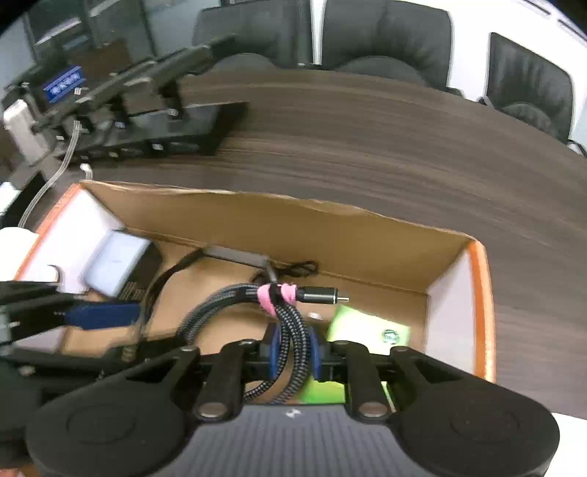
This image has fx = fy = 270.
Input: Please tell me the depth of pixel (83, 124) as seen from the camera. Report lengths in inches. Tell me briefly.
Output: Maybe 12 in.
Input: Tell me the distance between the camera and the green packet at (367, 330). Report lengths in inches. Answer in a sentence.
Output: I'd estimate 6 in.
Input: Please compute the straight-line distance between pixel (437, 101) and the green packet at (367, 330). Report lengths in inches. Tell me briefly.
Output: Somewhere around 19 in.
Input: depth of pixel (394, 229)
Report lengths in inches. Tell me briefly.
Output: Somewhere near 6 in.
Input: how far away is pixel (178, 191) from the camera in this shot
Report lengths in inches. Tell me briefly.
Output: Looks like 7 in.
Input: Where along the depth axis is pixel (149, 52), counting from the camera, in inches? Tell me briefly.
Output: Looks like 87 in.
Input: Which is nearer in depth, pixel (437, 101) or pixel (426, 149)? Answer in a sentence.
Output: Pixel (426, 149) is nearer.
